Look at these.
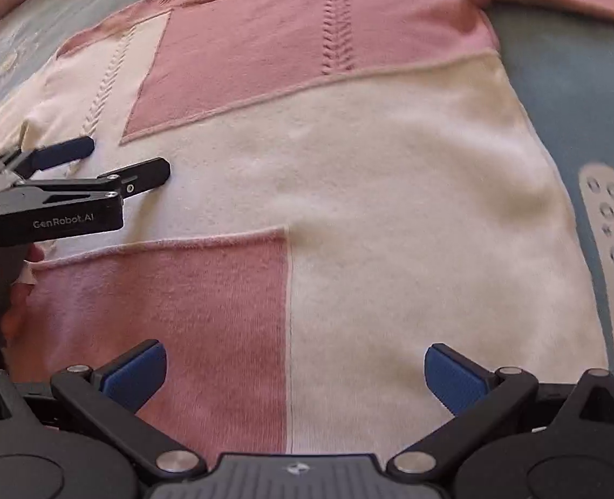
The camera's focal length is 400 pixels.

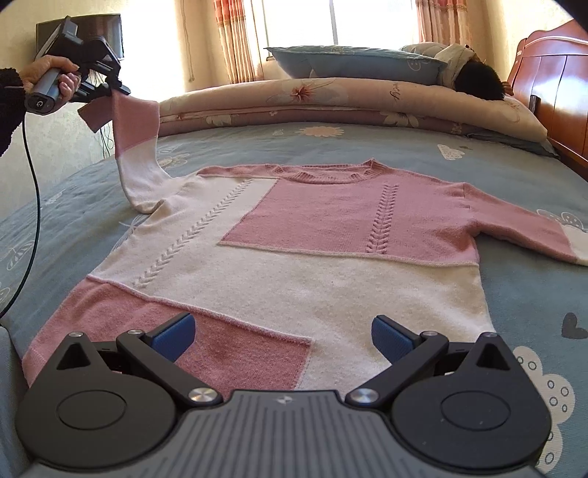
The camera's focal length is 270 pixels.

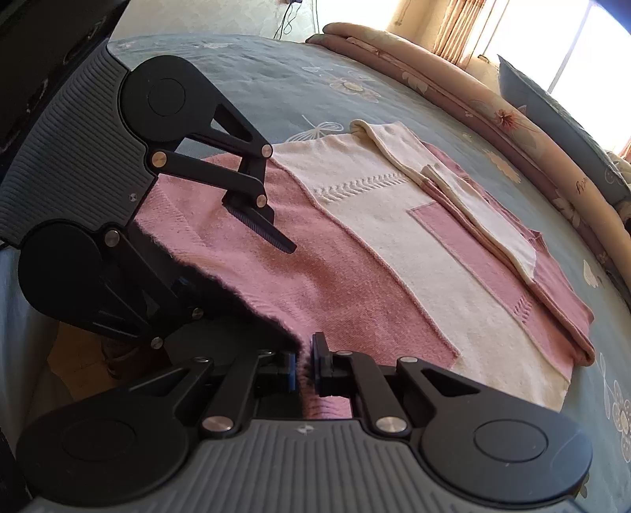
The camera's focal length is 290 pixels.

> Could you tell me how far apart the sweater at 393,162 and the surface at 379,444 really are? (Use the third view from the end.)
about 0.141 meters
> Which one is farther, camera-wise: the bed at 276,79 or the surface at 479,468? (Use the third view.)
the bed at 276,79
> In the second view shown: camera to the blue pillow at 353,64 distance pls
about 0.845 meters
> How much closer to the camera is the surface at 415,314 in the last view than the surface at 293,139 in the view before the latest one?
0.488 meters
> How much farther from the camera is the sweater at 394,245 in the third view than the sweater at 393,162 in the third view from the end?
0.056 meters
